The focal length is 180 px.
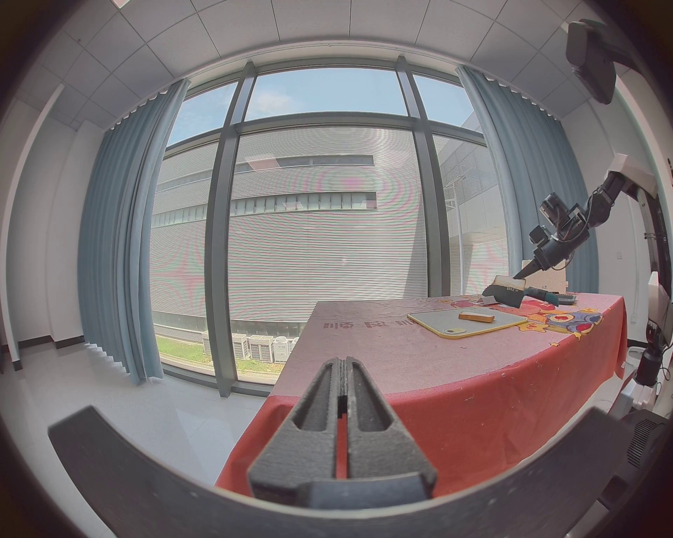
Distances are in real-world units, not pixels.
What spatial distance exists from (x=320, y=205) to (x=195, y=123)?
1471mm

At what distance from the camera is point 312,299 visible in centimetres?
116.9

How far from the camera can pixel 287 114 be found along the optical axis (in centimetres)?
113.9

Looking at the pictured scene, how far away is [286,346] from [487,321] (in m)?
1.166

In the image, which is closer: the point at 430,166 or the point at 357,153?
the point at 430,166

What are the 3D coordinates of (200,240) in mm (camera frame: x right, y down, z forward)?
(-984, -211, 1131)

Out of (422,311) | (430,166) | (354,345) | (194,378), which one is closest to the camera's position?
(354,345)

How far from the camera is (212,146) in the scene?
1.119 metres

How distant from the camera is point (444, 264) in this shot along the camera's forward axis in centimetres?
99.1

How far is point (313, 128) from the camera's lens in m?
1.157

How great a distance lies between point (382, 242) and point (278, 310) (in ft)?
2.695

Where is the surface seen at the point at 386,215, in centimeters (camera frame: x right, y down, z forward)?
(33.8, -35.7, 115.6)

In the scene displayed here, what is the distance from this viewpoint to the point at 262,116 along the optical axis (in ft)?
3.754

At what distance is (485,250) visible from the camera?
3.664 feet

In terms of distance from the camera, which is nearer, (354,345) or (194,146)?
(354,345)

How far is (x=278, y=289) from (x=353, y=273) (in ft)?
1.653

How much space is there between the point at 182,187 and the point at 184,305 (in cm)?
94.6

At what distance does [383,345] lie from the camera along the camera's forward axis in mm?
281

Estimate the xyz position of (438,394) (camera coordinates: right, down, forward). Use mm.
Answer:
(100, 122, 140)

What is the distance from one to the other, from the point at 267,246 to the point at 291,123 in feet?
3.101

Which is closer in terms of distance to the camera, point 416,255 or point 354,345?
point 354,345

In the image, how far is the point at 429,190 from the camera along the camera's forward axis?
1.053 meters

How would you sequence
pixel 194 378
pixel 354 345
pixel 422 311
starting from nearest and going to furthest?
1. pixel 354 345
2. pixel 422 311
3. pixel 194 378
